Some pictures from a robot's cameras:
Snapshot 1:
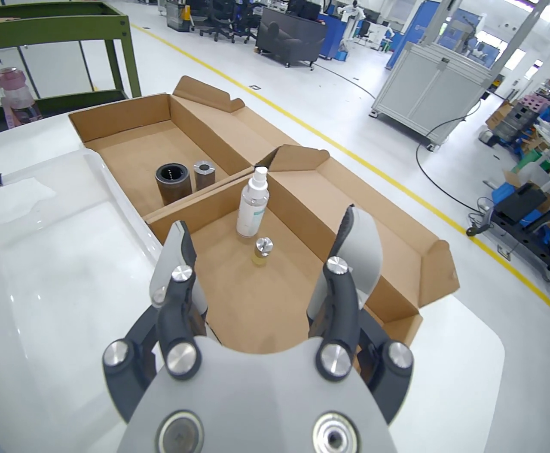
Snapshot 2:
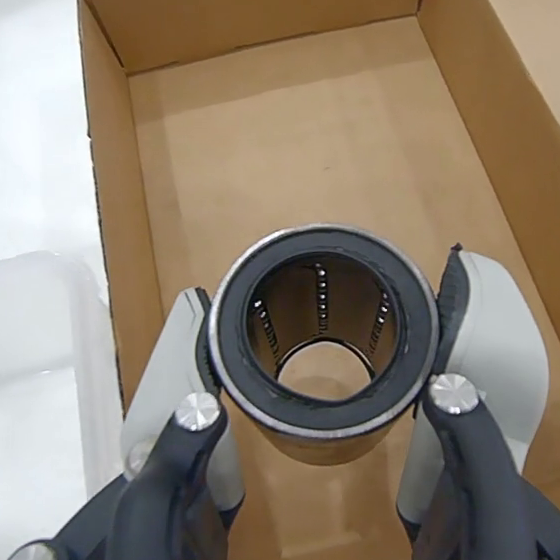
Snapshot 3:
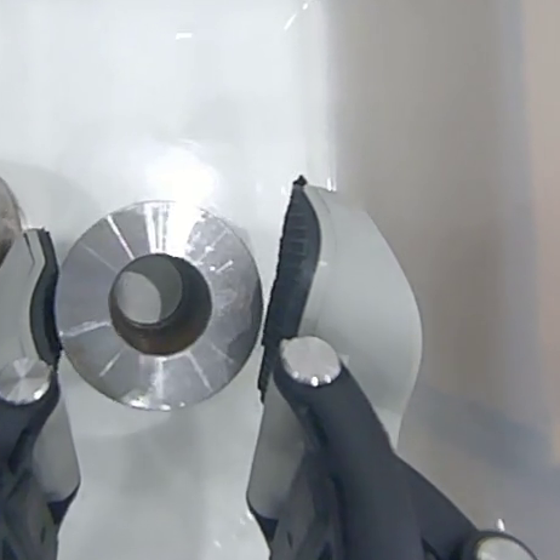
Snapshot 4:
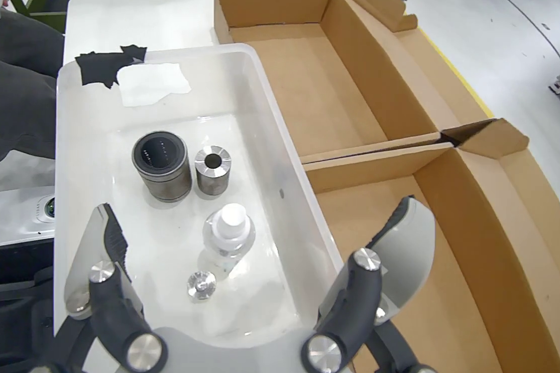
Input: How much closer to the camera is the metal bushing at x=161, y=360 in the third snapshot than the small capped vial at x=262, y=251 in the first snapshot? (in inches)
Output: 8 in
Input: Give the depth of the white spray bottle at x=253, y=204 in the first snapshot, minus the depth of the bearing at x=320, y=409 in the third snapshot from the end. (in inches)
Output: 7 in
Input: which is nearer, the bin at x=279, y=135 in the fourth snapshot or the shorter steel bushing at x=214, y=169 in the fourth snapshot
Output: the bin
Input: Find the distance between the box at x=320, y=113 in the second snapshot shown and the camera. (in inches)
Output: 12 in
